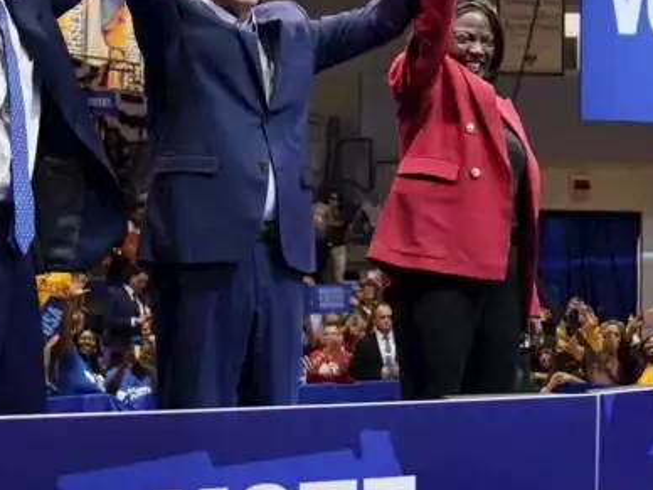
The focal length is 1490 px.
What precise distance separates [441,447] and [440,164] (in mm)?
1082

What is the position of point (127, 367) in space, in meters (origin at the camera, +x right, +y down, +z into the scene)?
(-1.18, 0.73, 8.91)

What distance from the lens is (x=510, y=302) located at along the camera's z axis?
2.91m

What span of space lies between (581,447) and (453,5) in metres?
1.13

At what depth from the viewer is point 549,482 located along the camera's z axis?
1853 millimetres

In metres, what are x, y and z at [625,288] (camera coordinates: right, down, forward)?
(3.63, 0.53, 17.88)

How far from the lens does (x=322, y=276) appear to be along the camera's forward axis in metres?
14.9

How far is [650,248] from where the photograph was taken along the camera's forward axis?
1787cm

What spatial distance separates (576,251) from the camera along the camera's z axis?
1775cm

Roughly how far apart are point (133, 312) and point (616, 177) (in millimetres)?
9018

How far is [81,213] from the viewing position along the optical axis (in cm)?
231

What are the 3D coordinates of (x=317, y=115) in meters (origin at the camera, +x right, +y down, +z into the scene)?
(-0.09, -1.50, 17.51)

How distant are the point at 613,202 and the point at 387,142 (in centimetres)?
286

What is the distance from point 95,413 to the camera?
4.96ft

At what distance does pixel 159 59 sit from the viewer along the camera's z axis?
8.16 feet

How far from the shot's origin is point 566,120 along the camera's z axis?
17.3 m
